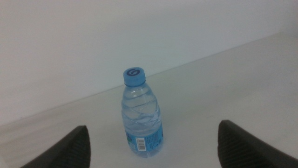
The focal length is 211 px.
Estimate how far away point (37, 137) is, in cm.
47.1
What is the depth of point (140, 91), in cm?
31.7
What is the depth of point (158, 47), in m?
0.572
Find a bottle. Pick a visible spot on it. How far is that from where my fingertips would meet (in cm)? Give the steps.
Where the fingertips would meet: pixel (155, 138), depth ≈ 11.9 cm
Bottle: pixel (142, 116), depth ≈ 31.9 cm
Ahead = object depth − fingertip depth = 31.9 − 11.9 = 20.0 cm
Right of the fingertips ≈ -1.4 cm
Down from the fingertips ≈ 1.9 cm
Straight-line distance = √(ahead² + right² + down²) = √(20.0² + (-1.4)² + 1.9²) = 20.1 cm
